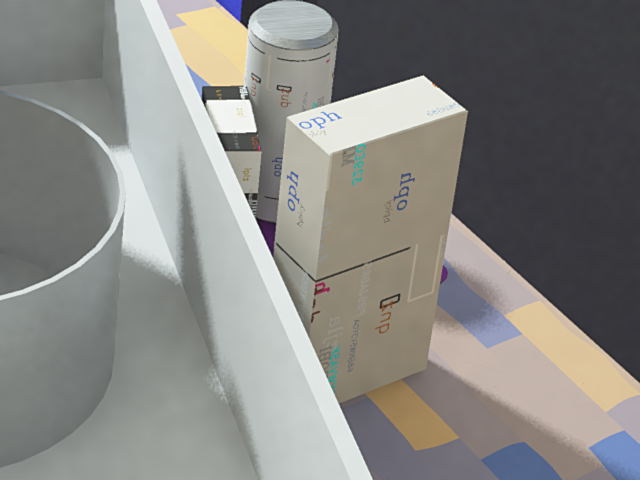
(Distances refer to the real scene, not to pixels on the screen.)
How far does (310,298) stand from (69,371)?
13.1cm

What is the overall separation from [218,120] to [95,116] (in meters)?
0.179

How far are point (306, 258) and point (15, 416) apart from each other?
17.0cm

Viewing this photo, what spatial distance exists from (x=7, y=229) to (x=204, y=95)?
140mm

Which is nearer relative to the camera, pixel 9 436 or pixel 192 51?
pixel 9 436

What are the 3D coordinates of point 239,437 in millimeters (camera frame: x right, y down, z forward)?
(-43, 107, 1068)

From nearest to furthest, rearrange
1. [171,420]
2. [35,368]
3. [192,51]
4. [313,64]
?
[35,368] → [171,420] → [313,64] → [192,51]

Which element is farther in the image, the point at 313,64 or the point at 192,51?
the point at 192,51

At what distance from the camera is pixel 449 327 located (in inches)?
45.85

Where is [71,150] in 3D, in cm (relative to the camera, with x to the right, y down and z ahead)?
(-13.8, -5.0, 110.1)

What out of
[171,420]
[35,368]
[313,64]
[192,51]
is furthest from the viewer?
[192,51]

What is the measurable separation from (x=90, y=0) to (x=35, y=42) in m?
0.047

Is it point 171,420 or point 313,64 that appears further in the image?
point 313,64

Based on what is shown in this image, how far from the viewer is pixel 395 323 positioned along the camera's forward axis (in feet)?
3.569

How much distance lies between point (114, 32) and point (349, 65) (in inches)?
22.20

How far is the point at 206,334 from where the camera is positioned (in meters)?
1.122

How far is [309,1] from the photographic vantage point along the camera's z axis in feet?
9.122

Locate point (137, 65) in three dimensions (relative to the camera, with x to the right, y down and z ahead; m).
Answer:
(-0.113, -0.108, 1.226)

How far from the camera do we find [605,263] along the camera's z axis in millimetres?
1579

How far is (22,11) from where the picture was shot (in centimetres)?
129.2

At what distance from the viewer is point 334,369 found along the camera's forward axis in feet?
3.538

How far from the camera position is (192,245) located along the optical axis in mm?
1133

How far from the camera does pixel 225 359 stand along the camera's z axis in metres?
1.085
